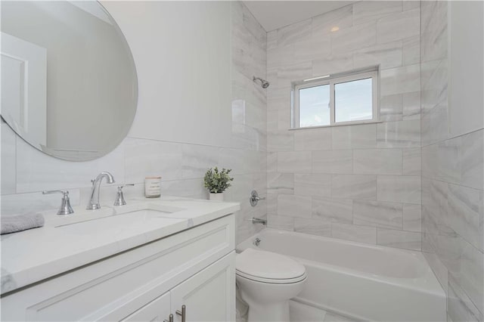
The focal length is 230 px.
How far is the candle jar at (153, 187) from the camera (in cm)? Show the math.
Endpoints: (152, 176), (152, 198)
Real size ≈ 11.3 cm
Size in the image = 198 − 176 = 22 px
Depth = focal length × real size / size in the image = 230 × 11.3 / 22 = 118.1 cm
